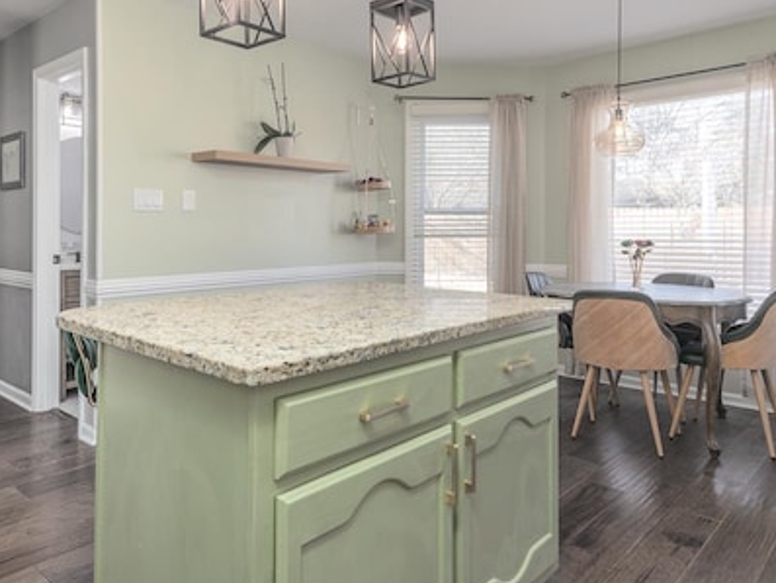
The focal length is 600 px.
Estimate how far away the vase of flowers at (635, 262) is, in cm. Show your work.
Edge pixels: (637, 238), (637, 287)
Real size ≈ 32.6 cm
Apparent size = 287 - 238 = 49 px
Depth = focal length × real size / apparent size = 600 × 32.6 / 49 = 399.2 cm
